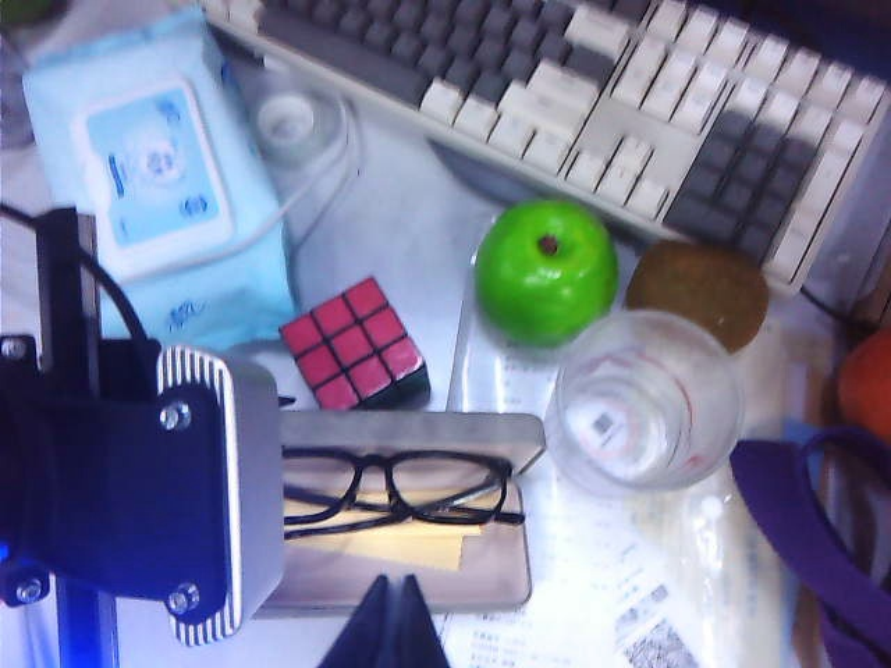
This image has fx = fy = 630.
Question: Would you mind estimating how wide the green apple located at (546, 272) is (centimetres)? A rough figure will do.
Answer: 8

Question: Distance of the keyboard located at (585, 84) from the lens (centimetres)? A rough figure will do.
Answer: 38

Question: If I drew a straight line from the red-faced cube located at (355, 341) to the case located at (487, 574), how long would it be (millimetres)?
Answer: 143

